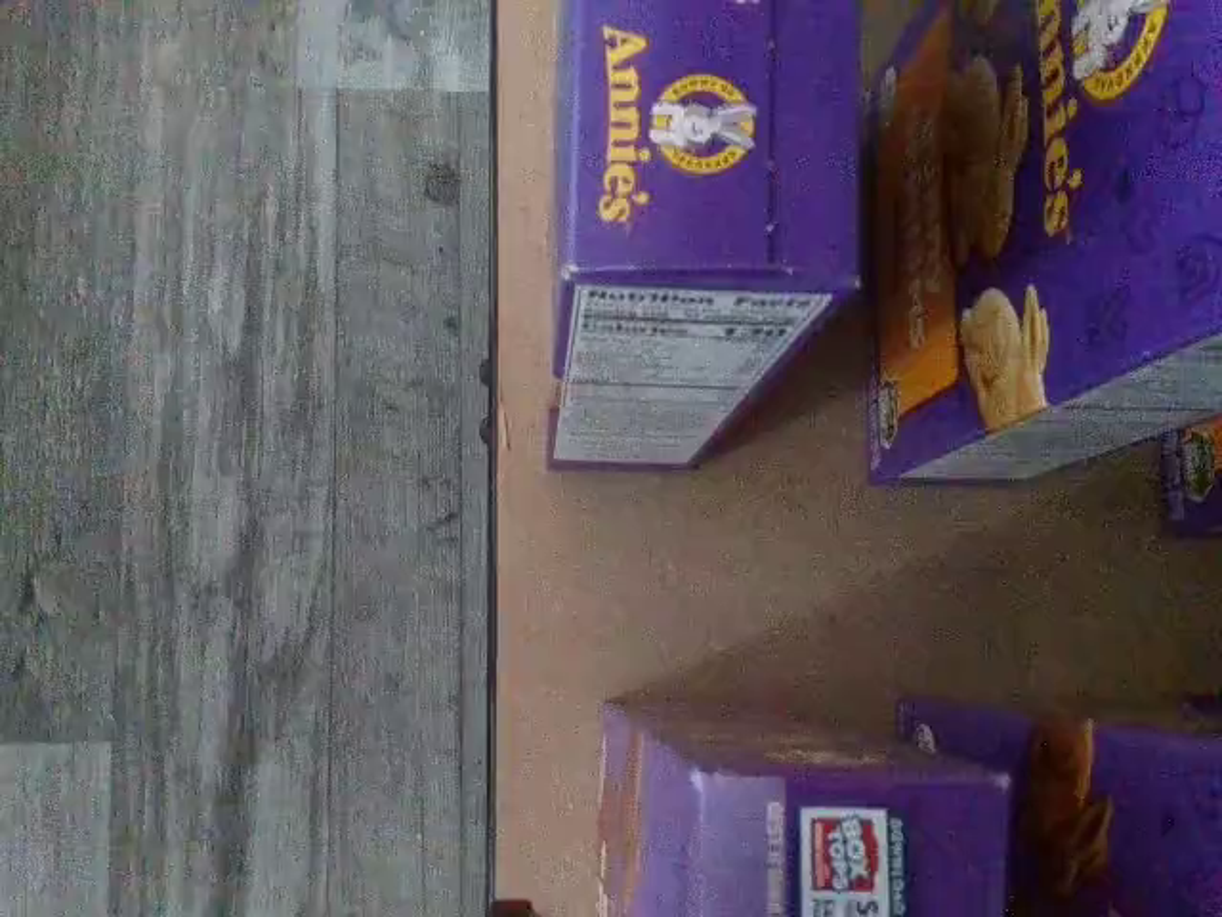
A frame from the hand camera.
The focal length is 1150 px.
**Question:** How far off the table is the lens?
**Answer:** 371mm.

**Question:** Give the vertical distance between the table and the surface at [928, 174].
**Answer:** 67mm.

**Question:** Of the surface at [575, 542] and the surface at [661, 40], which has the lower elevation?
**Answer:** The surface at [575, 542].

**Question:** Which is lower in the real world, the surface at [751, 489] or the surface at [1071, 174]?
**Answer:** The surface at [751, 489].

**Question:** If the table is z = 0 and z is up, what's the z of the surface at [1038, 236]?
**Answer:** 132mm.

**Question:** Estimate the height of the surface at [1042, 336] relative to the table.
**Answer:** 132mm.

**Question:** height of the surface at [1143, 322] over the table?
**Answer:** 170mm.

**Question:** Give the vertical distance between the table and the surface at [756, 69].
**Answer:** 203mm.

